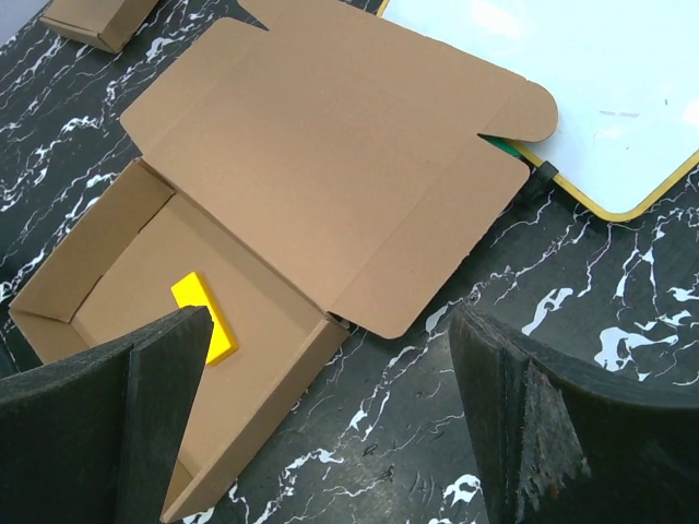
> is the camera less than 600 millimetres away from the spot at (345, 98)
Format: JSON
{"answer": true}
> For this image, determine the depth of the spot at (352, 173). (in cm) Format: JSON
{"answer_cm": 34.7}
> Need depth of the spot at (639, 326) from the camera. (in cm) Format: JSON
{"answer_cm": 30.8}
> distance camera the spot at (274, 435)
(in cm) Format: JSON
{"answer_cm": 35.5}
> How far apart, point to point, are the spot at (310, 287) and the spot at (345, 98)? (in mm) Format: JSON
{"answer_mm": 174}
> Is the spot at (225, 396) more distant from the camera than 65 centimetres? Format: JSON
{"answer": false}
